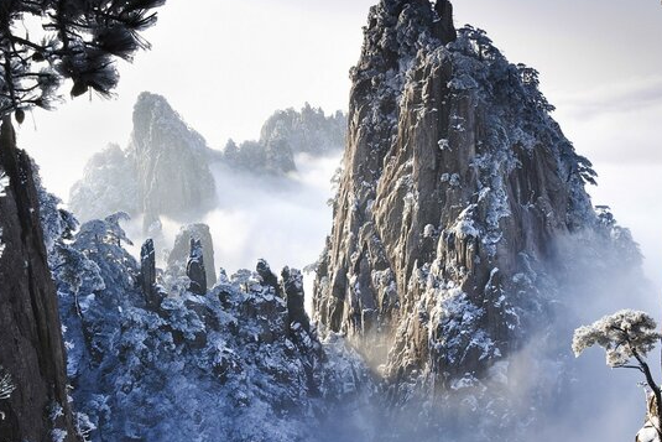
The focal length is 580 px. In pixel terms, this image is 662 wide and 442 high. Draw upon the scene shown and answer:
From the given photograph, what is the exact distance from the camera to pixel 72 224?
4082cm

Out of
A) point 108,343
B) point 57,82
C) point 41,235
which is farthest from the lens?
point 108,343

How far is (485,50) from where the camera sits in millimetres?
74386

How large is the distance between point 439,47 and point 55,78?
218 feet

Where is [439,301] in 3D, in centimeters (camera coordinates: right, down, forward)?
(1114, 822, 5965)

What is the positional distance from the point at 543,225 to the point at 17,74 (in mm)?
68008

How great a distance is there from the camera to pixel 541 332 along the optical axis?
194ft

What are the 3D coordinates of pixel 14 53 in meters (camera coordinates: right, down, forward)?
(-3.10, -1.64, 5.74)

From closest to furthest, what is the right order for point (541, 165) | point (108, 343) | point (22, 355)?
point (22, 355)
point (108, 343)
point (541, 165)

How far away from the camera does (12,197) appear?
1230cm

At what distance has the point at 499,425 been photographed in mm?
55348

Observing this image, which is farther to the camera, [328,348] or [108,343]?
[328,348]

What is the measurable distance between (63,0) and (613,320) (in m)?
19.7

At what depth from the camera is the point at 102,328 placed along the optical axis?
46.7 meters

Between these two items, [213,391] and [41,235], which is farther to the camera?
[213,391]

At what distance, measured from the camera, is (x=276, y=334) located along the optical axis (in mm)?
57347

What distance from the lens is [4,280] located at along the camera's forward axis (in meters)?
10.9

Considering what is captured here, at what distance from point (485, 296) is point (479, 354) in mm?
5700

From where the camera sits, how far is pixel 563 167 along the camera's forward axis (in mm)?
77246

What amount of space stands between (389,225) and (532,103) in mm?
24474

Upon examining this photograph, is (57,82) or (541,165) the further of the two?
(541,165)

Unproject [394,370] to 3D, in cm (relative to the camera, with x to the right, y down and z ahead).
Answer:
(692, 1638, 6395)

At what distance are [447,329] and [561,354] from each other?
12291 millimetres
